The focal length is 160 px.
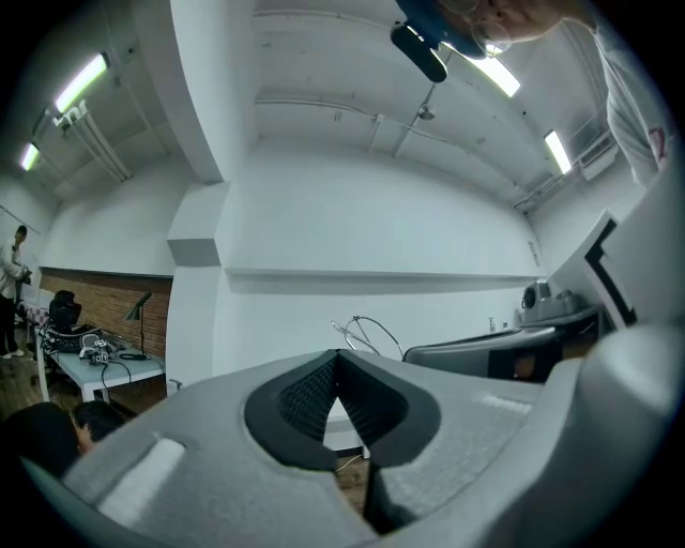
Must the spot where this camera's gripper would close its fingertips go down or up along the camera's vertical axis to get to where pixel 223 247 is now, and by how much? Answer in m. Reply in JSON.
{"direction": "up", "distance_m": 0.224}

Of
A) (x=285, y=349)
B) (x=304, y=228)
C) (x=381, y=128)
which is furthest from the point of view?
(x=381, y=128)

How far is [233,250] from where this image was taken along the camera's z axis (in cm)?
101.8

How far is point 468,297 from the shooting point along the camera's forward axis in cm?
145.5

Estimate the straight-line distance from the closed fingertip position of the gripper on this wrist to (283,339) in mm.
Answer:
1115

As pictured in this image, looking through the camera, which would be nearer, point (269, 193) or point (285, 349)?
point (285, 349)

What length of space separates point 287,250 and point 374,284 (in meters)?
0.72

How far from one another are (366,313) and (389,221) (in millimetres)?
817

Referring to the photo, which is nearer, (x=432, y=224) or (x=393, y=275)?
(x=393, y=275)

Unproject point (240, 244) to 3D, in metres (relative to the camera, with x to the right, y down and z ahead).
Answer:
(-0.732, -0.203, 1.043)

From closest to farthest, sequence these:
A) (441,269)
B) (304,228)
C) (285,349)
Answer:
(285,349), (304,228), (441,269)

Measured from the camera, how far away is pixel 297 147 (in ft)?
4.90

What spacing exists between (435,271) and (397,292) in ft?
1.26

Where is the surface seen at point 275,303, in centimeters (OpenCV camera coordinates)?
(-48.6, 22.5, 112.1)

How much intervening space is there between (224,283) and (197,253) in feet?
0.91

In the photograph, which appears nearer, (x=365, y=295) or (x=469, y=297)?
(x=365, y=295)

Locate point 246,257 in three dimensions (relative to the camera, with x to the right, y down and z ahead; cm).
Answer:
(-66.2, -10.7, 102.4)

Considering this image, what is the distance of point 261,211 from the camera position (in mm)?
1157

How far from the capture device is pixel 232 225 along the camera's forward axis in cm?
106.6

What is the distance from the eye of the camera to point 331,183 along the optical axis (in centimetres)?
138.4

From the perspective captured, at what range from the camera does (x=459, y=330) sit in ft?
4.32

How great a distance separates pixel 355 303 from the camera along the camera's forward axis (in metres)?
1.23

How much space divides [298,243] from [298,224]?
16.9cm

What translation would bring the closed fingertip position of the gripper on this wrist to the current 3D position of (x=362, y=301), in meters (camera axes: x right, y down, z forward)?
(0.150, 0.170, 1.133)

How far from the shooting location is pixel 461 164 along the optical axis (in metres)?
1.78

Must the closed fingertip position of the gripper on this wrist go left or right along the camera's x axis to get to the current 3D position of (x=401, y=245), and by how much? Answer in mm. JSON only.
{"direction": "right", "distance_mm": 495}

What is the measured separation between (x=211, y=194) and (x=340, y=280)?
3.932 feet
